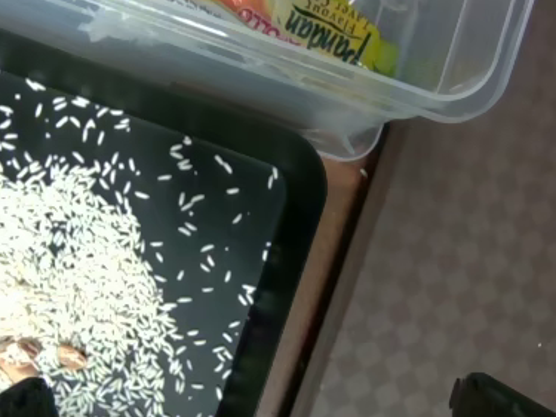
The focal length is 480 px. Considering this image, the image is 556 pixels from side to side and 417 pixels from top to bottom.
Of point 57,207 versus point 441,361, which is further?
point 441,361

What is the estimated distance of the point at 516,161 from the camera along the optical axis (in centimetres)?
27.9

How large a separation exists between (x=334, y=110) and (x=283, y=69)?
5.8cm

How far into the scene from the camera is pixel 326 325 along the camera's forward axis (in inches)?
10.01

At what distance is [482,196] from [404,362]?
0.10 m

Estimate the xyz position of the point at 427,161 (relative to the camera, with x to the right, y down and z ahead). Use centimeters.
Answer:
(8.1, -2.6, 26.9)

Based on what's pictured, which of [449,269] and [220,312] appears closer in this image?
[220,312]

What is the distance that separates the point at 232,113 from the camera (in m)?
0.23

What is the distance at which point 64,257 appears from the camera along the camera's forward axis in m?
0.23

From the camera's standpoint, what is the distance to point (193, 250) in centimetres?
24.3

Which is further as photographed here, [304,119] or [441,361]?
[441,361]

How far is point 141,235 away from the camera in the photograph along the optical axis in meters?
0.24

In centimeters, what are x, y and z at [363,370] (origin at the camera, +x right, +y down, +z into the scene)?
(4.6, 8.7, 25.7)

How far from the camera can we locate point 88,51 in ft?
0.72

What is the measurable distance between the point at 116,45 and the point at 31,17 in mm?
34

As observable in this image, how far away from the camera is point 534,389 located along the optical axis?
10.85 inches

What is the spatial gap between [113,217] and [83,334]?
60 mm

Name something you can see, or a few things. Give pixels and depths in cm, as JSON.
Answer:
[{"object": "snack wrapper", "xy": [292, 2], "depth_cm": 23.0}]
